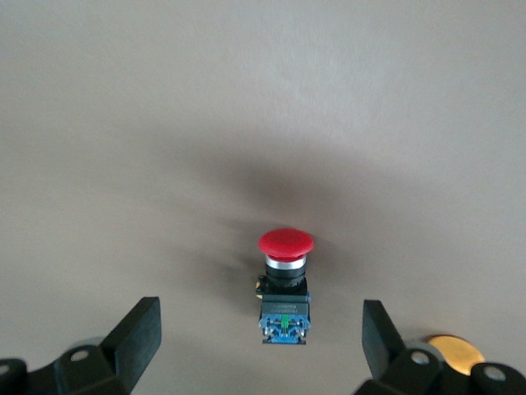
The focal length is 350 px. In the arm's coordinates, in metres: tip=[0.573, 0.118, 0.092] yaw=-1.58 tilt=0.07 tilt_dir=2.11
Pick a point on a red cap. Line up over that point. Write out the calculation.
Red cap: pixel (286, 245)
Going straight down, the gripper lands at: (275, 258)
Gap right in the picture: about 0.007 m
Gap up in the picture: about 0.007 m
Picture right, in the arm's axes = (cos(yaw), sin(yaw)) = (cos(-1.58), sin(-1.58)) = (-0.009, -1.000)
Picture up, in the arm's axes = (-sin(yaw), cos(yaw)) = (1.000, -0.009)
Move = gap right * picture right + gap up * picture up = 0.007 * (-0.009, -1.000) + 0.007 * (1.000, -0.009) = (0.007, -0.007) m
Target = tip + move = (0.573, 0.118) + (0.007, -0.007) = (0.580, 0.111) m
Length of the move = sqrt(0.007^2 + (-0.007)^2) = 0.010 m
Lined up before moving (within 0.02 m)? 0.010 < 0.02, so yes
